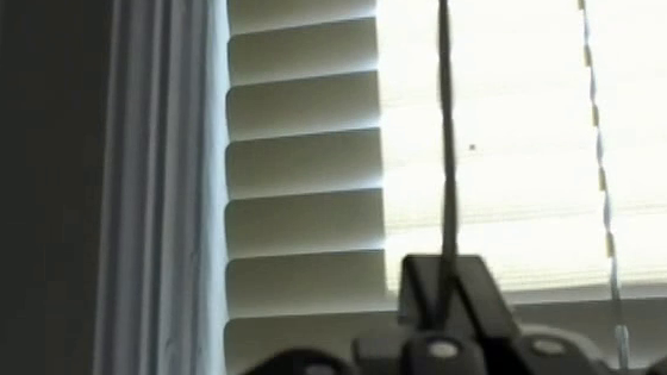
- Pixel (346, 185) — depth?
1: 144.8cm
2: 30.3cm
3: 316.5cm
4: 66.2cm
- 2
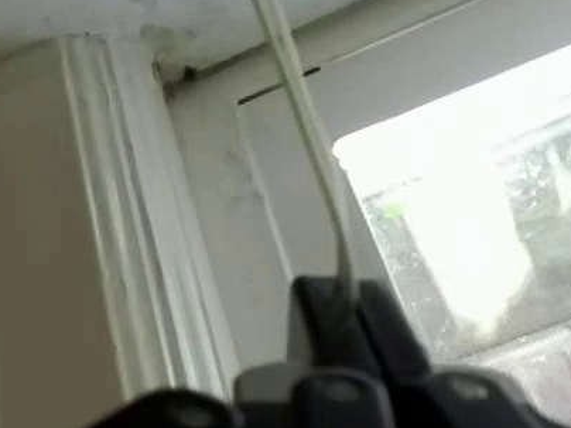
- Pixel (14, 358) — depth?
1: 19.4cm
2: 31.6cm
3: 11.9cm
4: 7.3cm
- 2
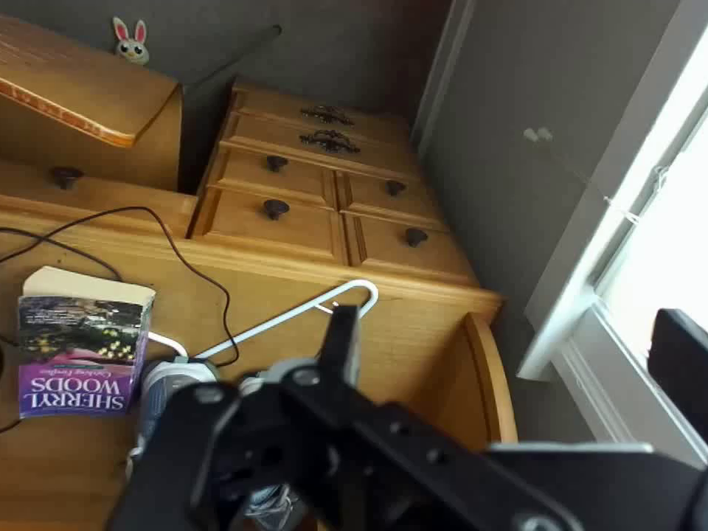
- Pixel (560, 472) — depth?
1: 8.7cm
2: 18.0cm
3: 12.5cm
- 1
